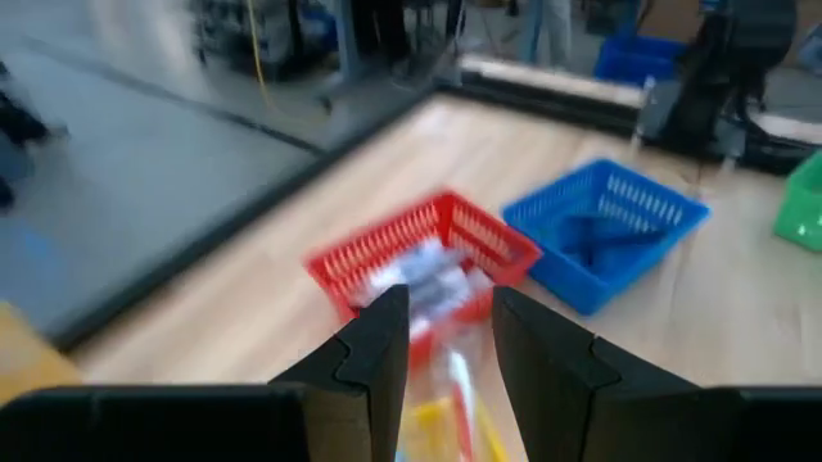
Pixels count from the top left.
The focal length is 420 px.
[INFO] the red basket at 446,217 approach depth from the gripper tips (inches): 10.6
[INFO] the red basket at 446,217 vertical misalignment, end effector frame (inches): down 2.4
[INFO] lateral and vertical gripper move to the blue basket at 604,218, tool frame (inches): right 6.9 / down 2.7
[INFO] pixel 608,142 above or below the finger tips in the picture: above
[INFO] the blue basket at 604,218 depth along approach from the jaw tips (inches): 11.6
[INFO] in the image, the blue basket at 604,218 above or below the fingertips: above
